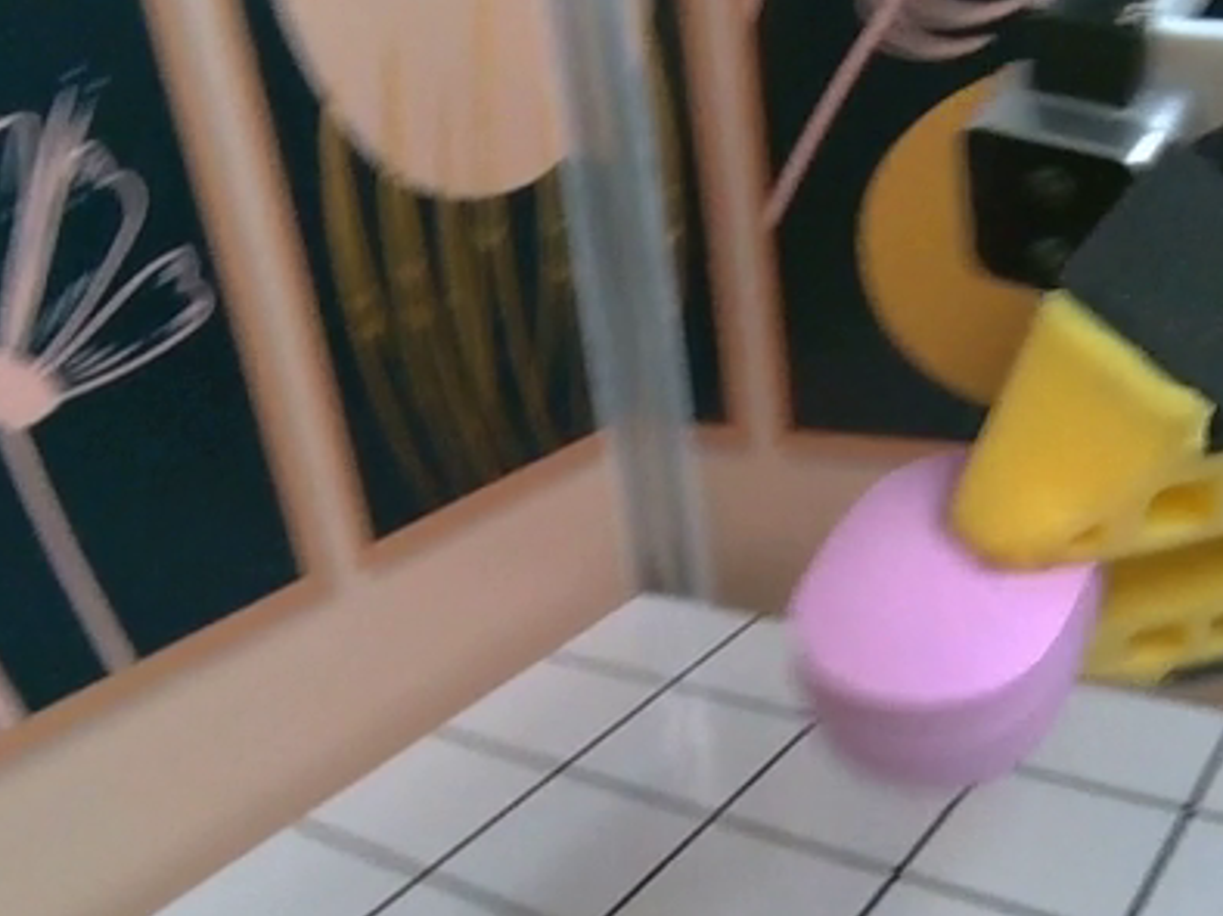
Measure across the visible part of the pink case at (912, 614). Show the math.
Real size ≈ 4.4 cm
Edges: (826, 542), (1048, 727)
Size in the image = √((1048 - 826)² + (727 - 542)²) = 289 px
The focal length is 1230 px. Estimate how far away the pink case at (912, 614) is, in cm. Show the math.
Depth = focal length × real size / size in the image = 1230 × 4.4 / 289 = 18.7 cm
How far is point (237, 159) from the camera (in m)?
0.571
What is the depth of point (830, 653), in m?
0.176
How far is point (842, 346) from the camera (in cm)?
74.8
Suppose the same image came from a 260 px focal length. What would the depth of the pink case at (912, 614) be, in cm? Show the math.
Depth = focal length × real size / size in the image = 260 × 4.4 / 289 = 4.0 cm
